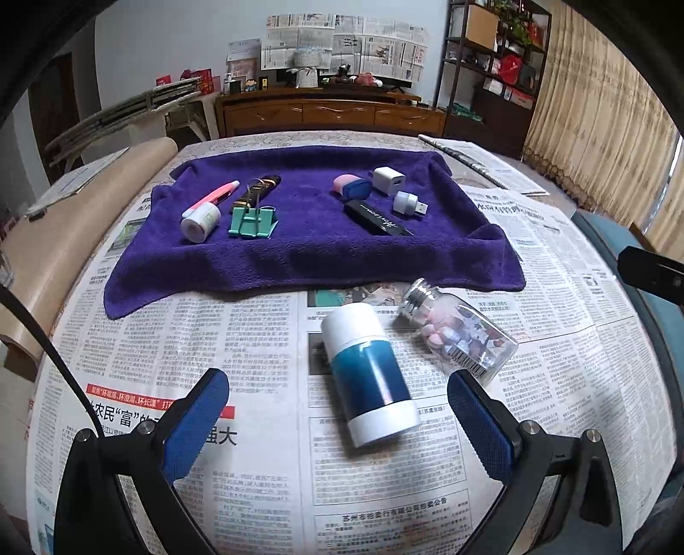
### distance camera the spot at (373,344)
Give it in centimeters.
Looks like 13.1 centimeters.

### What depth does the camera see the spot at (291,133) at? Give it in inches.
The camera is 18.4 inches from the spot at (291,133).

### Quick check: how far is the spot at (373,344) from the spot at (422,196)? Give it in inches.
About 9.2 inches, straight-line.

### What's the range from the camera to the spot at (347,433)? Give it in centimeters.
Looks like 13.3 centimeters.

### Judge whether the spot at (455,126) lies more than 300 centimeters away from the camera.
Nope.

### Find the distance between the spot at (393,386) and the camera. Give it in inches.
Maybe 4.7 inches.

